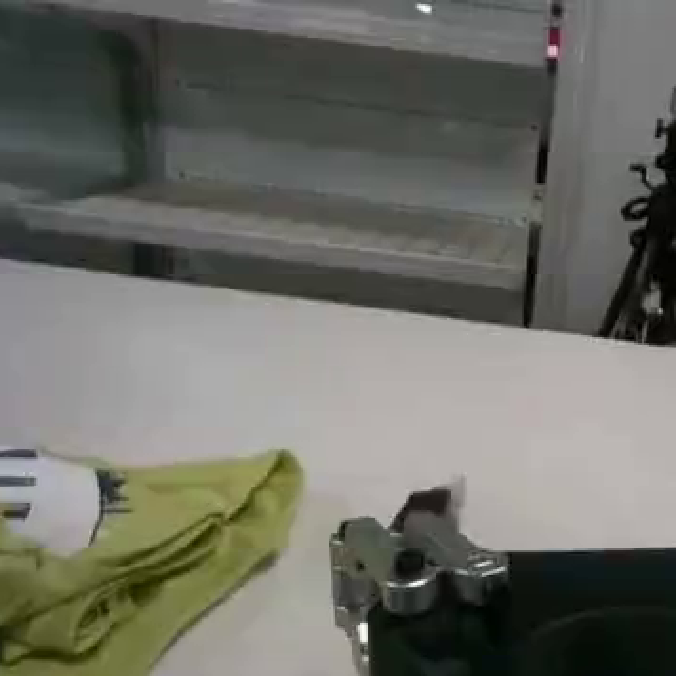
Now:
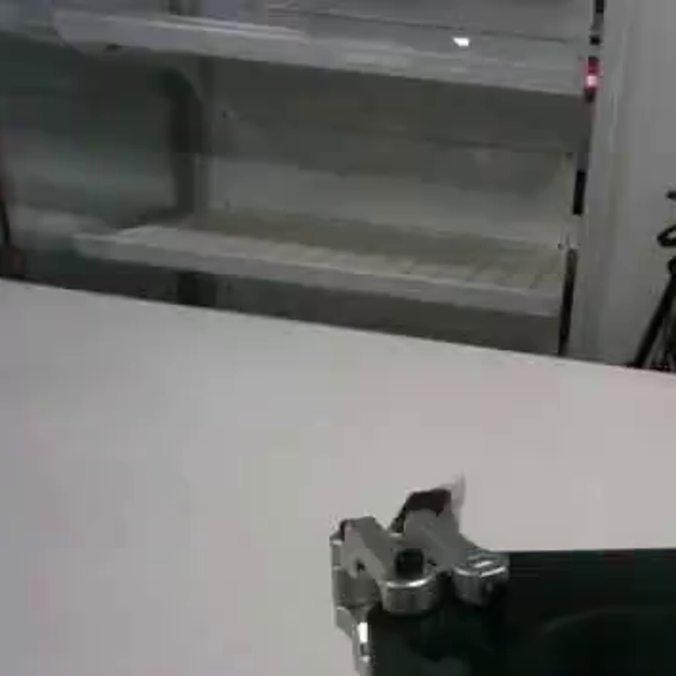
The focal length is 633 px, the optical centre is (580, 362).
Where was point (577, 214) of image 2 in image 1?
[541, 185]
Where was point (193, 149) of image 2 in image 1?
[143, 117]
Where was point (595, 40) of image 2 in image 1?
[556, 10]
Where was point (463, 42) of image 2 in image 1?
[426, 9]
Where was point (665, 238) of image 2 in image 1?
[629, 211]
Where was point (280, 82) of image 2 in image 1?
[235, 48]
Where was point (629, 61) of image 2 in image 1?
[594, 33]
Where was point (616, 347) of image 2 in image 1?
[582, 318]
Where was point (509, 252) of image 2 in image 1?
[473, 224]
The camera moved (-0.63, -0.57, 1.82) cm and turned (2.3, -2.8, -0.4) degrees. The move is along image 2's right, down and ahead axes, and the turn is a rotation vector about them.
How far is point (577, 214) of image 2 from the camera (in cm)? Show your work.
Match in image 1: (541, 185)
Lens distortion: small
With the camera's turn undone = (541, 185) rotated by (-2.3, 2.8, 0.4) degrees = (573, 212)
Shift in x = 573 - 577 = -4 px, too small to triangulate
Estimated depth ≈ 94.2 cm
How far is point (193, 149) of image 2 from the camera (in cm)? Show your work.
Match in image 1: (143, 117)
Lens distortion: small
With the camera's turn undone = (143, 117) rotated by (-2.3, 2.8, 0.4) degrees = (195, 150)
Shift in x = 195 - 193 = 2 px, too small to triangulate
Estimated depth ≈ 143.4 cm
